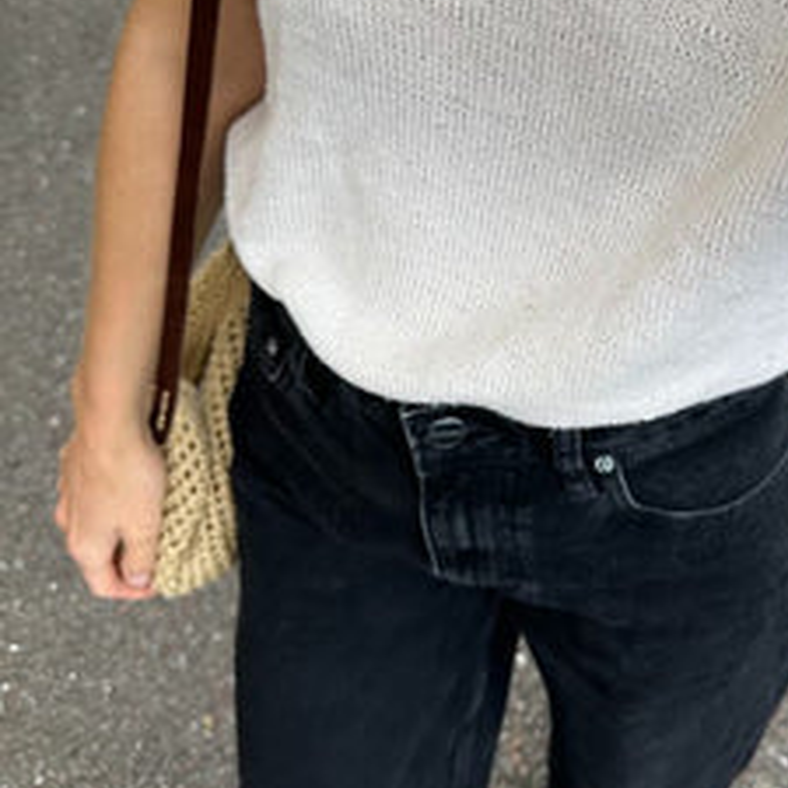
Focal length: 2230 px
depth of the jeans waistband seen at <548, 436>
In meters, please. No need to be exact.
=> Approximately 1.4 metres
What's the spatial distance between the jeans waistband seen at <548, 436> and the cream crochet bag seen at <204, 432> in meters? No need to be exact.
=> Approximately 0.3 metres
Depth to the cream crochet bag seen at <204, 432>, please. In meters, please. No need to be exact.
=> Approximately 1.5 metres
